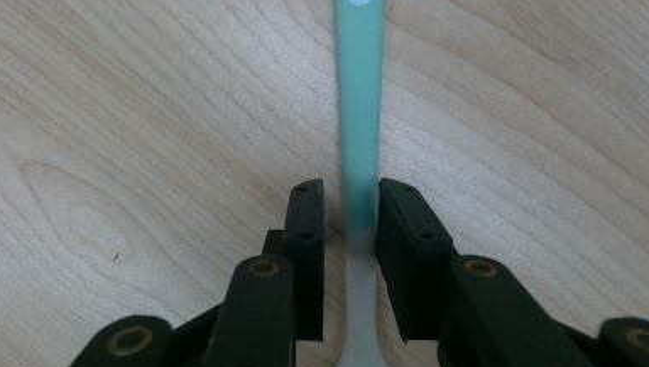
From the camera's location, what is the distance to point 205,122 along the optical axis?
0.371ft

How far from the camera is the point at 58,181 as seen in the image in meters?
0.11

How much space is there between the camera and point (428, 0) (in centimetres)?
11.1

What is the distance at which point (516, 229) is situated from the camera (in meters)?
0.11

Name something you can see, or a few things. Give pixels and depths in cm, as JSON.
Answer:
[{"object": "utensil", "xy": [360, 93], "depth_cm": 10.5}]

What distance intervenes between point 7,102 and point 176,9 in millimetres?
61

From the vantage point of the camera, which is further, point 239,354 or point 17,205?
point 17,205

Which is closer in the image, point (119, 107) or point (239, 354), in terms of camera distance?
point (239, 354)

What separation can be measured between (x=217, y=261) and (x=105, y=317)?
4.1 centimetres

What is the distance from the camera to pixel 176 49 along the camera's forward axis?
0.11 m

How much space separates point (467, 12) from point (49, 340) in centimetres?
16.7

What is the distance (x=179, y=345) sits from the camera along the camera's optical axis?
60mm

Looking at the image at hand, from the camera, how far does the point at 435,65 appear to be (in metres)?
0.11

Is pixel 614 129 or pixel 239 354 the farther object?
pixel 614 129

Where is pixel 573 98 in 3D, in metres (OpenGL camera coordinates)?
(0.076, 0.026, -0.112)

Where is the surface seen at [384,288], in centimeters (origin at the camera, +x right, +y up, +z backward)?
(1.6, -2.8, -9.8)

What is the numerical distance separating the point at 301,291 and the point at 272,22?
0.267ft

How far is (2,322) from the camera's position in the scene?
0.12m
